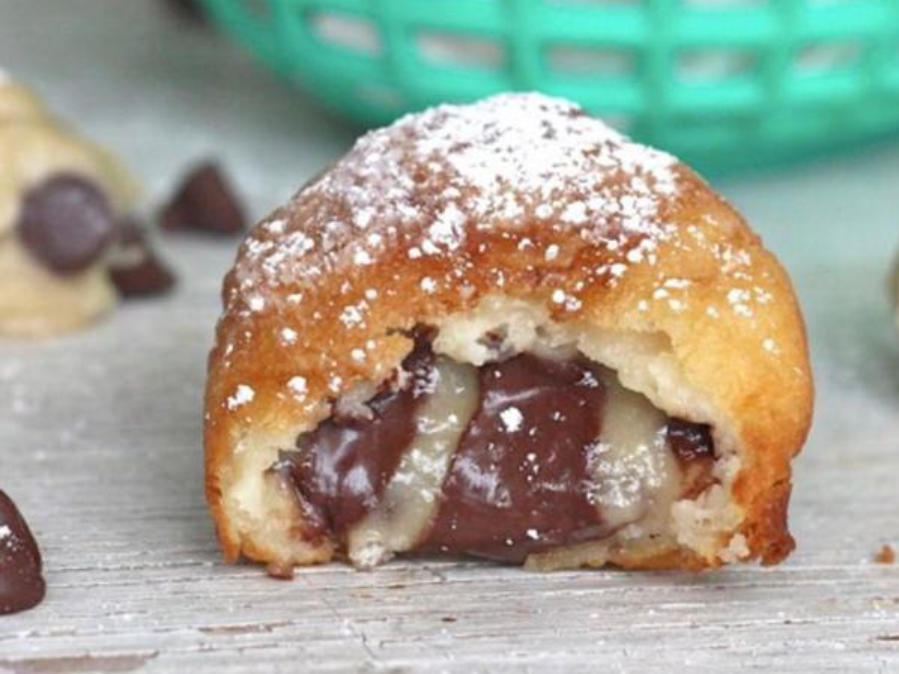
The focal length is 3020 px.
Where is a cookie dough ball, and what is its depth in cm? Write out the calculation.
Pixel: (505, 358)
Edges: (214, 358), (806, 358)
Size in the image = 806 − 214 = 592 px
Physical size ≈ 4.6 cm
Depth = focal length × physical size / size in the image = 3020 × 4.6 / 592 = 23.5 cm
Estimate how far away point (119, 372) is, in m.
0.277
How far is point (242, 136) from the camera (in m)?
0.339
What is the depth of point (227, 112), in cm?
34.6
